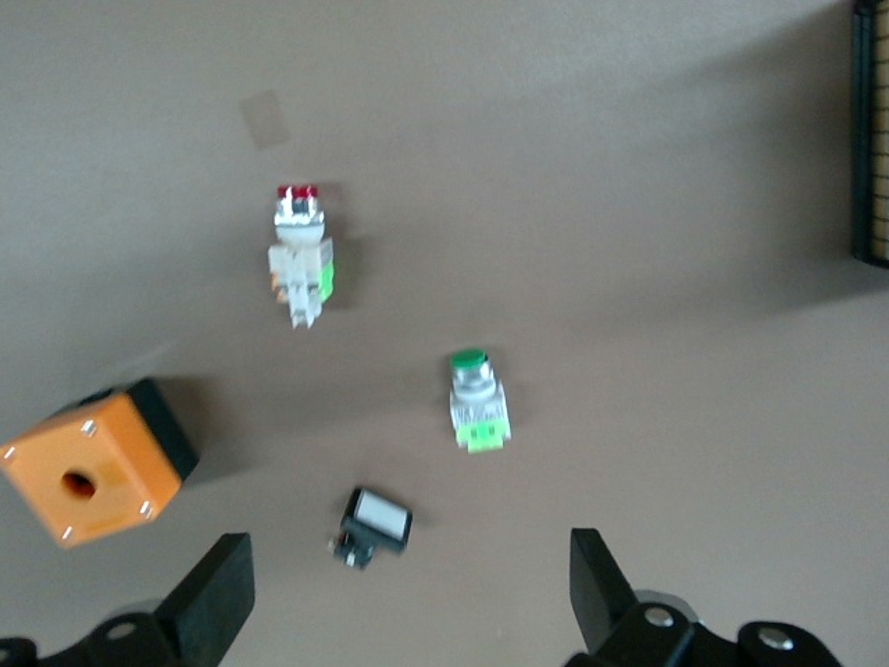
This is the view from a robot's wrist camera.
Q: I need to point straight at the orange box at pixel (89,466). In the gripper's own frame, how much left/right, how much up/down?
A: 21 centimeters left / 3 centimeters down.
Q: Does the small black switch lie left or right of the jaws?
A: Left.
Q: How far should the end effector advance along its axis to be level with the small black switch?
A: 21 centimeters.
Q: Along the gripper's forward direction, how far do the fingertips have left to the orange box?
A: 16 centimeters.
